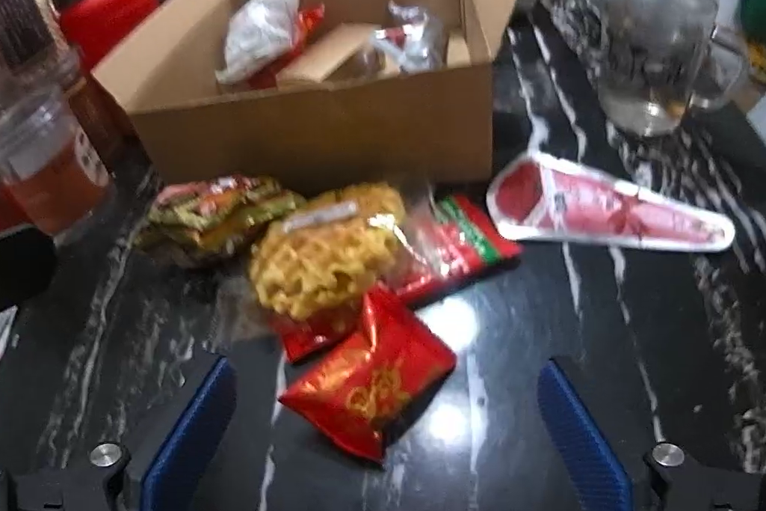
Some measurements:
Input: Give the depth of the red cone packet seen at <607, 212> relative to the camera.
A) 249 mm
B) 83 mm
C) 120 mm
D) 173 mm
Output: A
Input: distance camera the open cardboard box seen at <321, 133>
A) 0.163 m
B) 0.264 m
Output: B
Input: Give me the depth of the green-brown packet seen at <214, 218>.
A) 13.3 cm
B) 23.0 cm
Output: B
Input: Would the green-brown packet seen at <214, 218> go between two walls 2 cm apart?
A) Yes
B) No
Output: B
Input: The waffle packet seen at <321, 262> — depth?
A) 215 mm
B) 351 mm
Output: A
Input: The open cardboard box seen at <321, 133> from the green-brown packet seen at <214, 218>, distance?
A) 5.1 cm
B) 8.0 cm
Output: B
